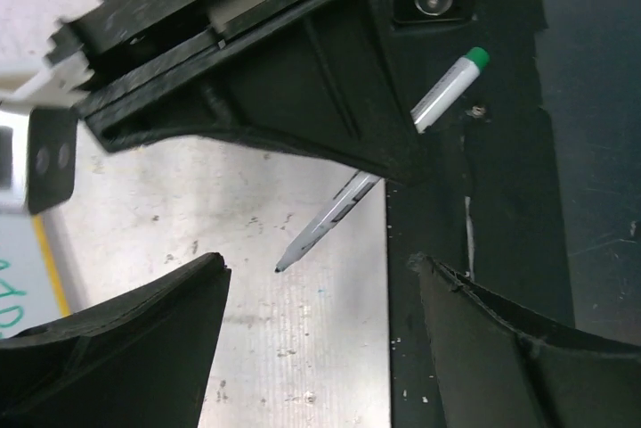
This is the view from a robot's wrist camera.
Measured from the fingertips, the whiteboard at pixel 12,300 is 26.5 cm away.
To center on the marker at pixel 463,73, the arm must translate right.
In the pointing direction, the distance still to close between the jaws and the marker at pixel 463,73 is 6.9 cm.
